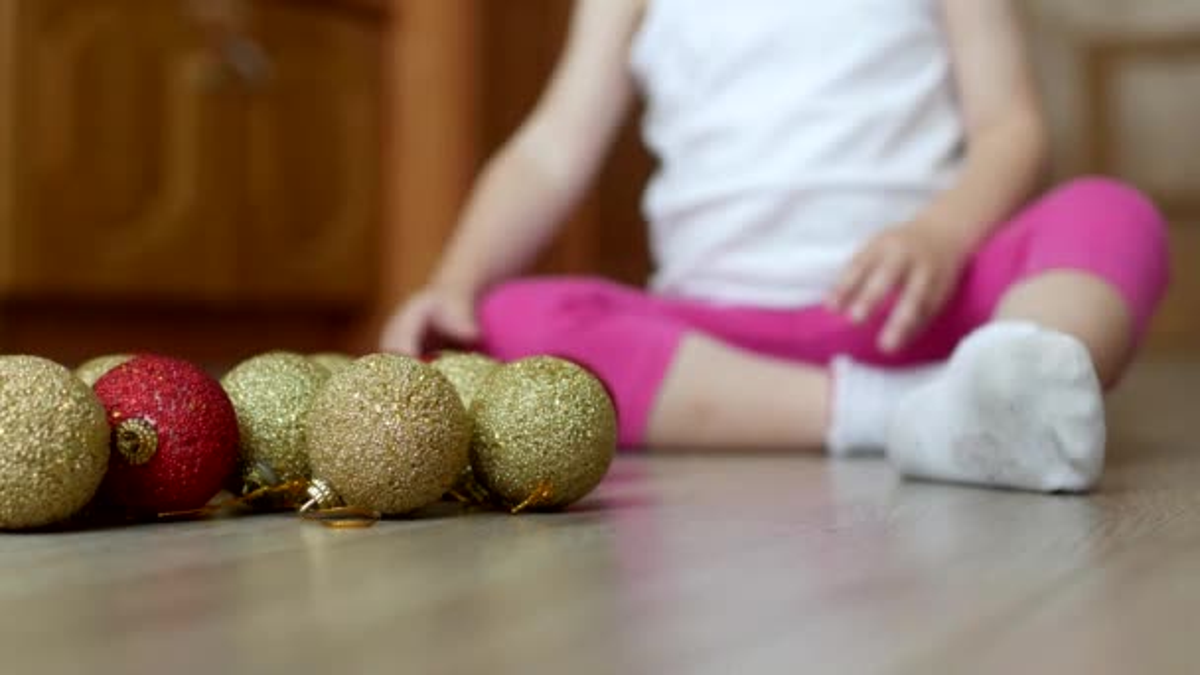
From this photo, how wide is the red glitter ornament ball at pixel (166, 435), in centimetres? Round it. 6 cm.
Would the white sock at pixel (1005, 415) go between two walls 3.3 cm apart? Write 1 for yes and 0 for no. 0
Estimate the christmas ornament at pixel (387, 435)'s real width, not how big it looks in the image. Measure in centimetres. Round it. 6 cm.
